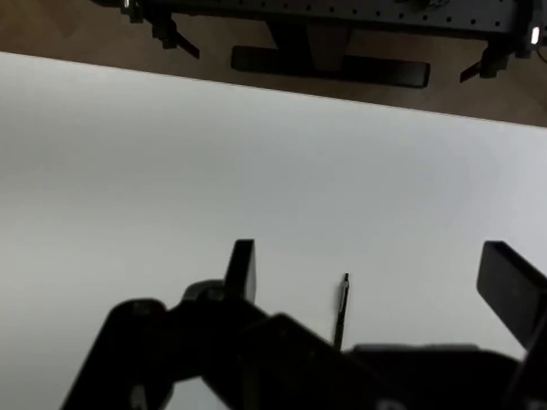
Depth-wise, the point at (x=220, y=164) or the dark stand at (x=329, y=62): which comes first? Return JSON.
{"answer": "point at (x=220, y=164)"}
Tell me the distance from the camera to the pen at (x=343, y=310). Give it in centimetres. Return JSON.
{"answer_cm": 63.7}
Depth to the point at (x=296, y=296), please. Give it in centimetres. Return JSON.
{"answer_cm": 64.5}
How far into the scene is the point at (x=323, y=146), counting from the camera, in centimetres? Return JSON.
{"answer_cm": 60.6}
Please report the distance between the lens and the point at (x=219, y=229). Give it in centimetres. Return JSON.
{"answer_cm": 64.6}
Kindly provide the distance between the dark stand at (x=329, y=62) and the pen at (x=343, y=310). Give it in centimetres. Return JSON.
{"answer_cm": 75.1}
